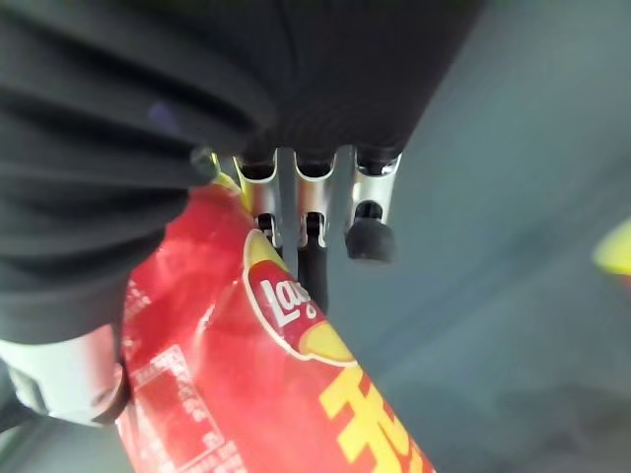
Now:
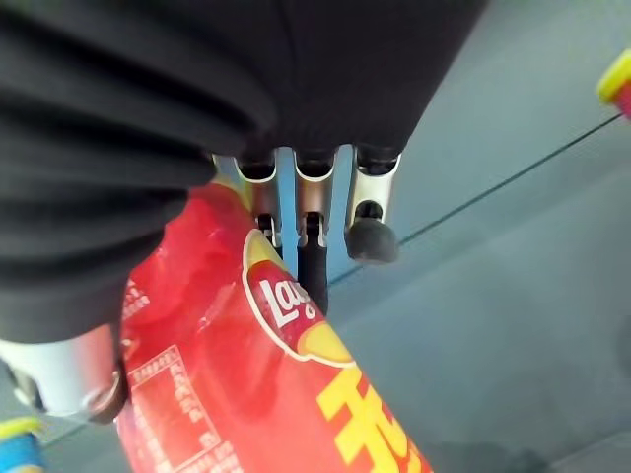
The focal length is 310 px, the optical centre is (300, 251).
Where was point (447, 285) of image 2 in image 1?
[510, 306]
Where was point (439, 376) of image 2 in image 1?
[512, 373]
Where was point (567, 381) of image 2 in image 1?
[612, 367]
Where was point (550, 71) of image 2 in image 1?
[586, 107]
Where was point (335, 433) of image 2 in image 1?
moved
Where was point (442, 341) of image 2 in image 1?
[511, 348]
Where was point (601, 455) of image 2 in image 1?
out of view
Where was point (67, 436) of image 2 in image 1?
hidden
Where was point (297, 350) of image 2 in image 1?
moved
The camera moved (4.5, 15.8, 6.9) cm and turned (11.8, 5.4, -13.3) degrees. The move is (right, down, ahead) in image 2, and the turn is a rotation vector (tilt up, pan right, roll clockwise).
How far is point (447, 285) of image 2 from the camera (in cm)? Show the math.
Same point in image 1: (510, 306)
Lens distortion: small
Corrected for the turn = (510, 306) rotated by (-11.8, -5.4, 13.3) degrees = (458, 415)
Disparity in y = 415 − 285 = 130 px
Pixels from centre = 415 − 251 = 164 px
Depth = (focal length × move down − pixels from centre × move ahead) ÷ disparity = (310 × 15.8 − 164 × 6.9) ÷ 130 = (4898 − 1131.6) ÷ 130 = 3766.4 ÷ 130 = 29.0 cm
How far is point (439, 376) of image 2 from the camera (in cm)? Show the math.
Same point in image 1: (512, 373)
Lens distortion: small
Corrected for the turn = (512, 373) rotated by (-11.8, -5.4, 13.3) degrees = (452, 492)
Disparity in y = 492 − 376 = 116 px
Pixels from centre = 492 − 251 = 241 px
Depth = (focal length × move down − pixels from centre × move ahead) ÷ disparity = (310 × 15.8 − 241 × 6.9) ÷ 116 = (4898 − 1662.9) ÷ 116 = 3235.1 ÷ 116 = 27.9 cm
